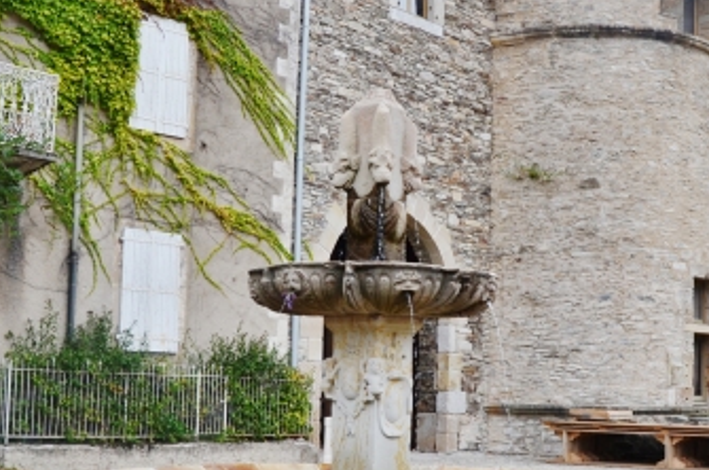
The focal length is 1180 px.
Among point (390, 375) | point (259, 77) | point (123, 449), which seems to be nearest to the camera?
point (390, 375)

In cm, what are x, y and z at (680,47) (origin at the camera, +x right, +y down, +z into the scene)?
(513, -295, 1841)

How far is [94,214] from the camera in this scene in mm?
13421

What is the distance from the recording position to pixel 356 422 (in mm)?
6325

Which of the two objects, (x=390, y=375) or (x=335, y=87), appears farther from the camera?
(x=335, y=87)

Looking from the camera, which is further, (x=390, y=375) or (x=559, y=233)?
(x=559, y=233)

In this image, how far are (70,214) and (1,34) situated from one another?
6.90ft

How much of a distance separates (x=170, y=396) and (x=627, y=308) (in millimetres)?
7507

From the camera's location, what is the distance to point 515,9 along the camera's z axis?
60.6 feet

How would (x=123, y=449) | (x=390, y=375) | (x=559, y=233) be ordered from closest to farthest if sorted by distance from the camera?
(x=390, y=375) < (x=123, y=449) < (x=559, y=233)

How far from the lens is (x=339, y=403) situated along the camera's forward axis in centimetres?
640

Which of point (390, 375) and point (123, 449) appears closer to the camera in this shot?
point (390, 375)

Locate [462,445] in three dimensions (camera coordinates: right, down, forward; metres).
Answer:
(1.60, 3.12, 17.39)

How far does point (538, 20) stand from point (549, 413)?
606cm

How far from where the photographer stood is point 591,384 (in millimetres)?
17129

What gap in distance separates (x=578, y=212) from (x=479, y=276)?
11.9 metres

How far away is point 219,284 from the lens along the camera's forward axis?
1458 centimetres

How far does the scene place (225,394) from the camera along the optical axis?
1347cm

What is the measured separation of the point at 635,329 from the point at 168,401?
299 inches

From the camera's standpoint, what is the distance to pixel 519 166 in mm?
18104

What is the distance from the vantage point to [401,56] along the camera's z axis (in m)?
17.0

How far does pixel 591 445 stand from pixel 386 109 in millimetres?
10804

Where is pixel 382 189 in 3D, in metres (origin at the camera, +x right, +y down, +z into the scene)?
(0.15, -0.24, 6.32)
